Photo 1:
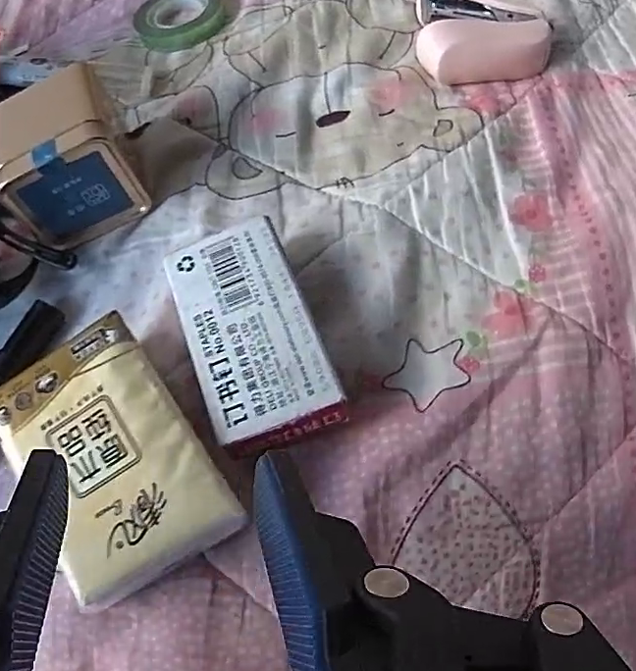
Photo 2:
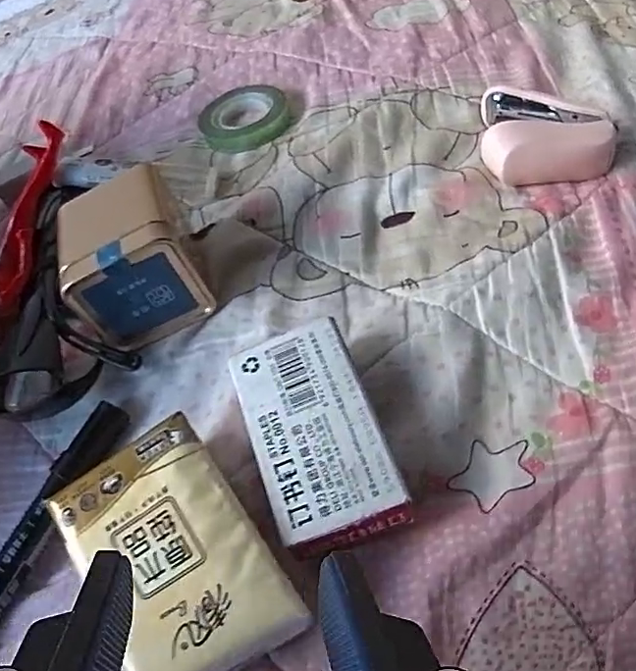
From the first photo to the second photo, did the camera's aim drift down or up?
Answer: up
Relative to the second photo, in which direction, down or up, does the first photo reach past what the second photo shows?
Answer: down
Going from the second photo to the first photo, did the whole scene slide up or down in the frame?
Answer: up
